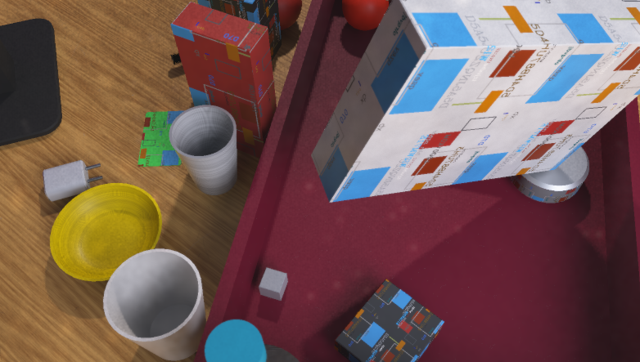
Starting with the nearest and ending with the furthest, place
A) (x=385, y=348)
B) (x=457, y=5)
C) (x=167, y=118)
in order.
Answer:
(x=457, y=5), (x=385, y=348), (x=167, y=118)

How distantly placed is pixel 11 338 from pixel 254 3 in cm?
45.6

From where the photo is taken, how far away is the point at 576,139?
24.31 inches

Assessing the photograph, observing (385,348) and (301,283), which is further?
(301,283)

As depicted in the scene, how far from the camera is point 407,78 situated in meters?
0.417

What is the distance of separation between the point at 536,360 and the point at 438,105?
297mm

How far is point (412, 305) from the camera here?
23.47 inches

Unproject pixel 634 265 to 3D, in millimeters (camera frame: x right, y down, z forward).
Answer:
(303, 82, 578)

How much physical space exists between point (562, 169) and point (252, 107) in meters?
0.355

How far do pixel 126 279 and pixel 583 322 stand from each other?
0.459 meters

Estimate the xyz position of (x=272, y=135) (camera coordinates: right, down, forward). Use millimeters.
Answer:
(-52, -51, 659)

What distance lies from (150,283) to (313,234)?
0.608 ft

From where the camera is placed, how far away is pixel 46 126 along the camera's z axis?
75.3 cm

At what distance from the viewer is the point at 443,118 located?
0.484 meters

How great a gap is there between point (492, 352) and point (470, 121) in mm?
246

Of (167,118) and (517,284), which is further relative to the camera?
(167,118)

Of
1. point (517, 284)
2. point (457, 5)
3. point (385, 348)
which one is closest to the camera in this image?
point (457, 5)

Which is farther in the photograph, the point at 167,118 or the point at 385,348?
the point at 167,118

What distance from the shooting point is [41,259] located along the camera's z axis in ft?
2.176

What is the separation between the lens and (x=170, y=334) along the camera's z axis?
20.05 inches

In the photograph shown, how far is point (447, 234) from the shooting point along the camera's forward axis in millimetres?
671

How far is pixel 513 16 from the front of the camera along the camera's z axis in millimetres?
447

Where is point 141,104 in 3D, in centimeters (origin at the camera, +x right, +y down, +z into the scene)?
(-23.7, -10.2, 78.3)
